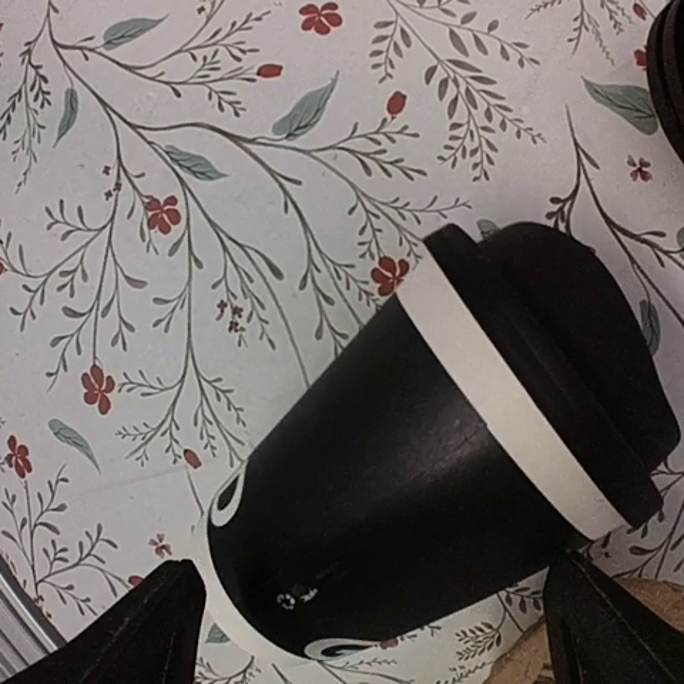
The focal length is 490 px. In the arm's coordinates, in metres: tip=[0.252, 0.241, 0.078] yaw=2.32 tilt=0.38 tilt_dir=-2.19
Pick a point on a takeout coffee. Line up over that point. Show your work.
Takeout coffee: pixel (490, 428)
Going straight down, the gripper lands at: (371, 584)
Gap right in the picture ≈ 0.022 m
Gap up in the picture ≈ 0.037 m
Picture right, in the arm's axes = (cos(yaw), sin(yaw)) = (cos(2.32), sin(2.32)) = (-0.681, 0.732)
Picture up, in the arm's axes = (-sin(yaw), cos(yaw)) = (-0.732, -0.681)
Move = gap right * picture right + gap up * picture up = 0.022 * (-0.681, 0.732) + 0.037 * (-0.732, -0.681) = (-0.042, -0.009) m
New position = tip + move = (0.252, 0.241) + (-0.042, -0.009) = (0.210, 0.232) m
Length of the move = sqrt((-0.042)^2 + (-0.009)^2) = 0.043 m
Lined up to begin with (within 0.02 m)? 0.043 >= 0.02, so no
